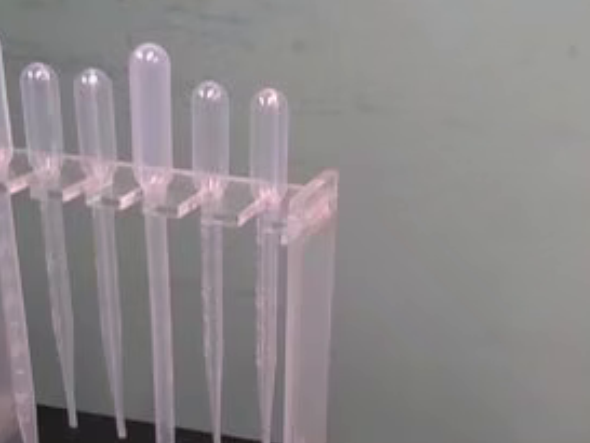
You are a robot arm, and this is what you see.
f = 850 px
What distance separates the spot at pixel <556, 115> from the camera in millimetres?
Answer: 665 mm
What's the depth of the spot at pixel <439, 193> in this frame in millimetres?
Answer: 710 mm
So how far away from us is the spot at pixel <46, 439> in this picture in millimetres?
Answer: 481 mm
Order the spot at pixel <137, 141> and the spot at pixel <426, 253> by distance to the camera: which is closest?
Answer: the spot at pixel <137, 141>
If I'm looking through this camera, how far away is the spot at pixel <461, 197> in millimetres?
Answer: 706 mm
